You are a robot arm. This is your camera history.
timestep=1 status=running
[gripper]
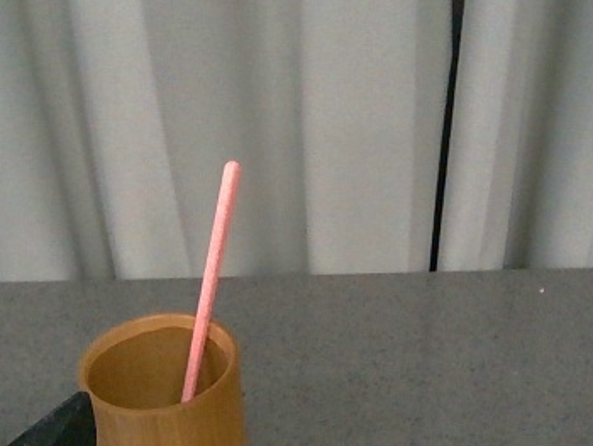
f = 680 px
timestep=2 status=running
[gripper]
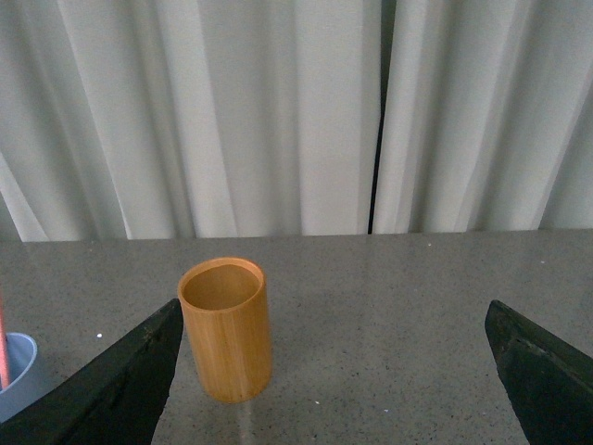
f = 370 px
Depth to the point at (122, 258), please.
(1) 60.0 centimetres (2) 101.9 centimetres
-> 1
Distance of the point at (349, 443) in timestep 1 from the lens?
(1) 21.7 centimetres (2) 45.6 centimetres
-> 2
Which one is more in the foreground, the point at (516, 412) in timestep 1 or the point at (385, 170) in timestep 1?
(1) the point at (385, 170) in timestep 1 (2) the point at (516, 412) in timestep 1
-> 2
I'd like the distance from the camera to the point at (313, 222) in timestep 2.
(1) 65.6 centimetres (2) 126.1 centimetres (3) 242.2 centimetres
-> 1
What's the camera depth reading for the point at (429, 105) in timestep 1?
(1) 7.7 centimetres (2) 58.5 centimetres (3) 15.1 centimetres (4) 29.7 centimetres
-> 2
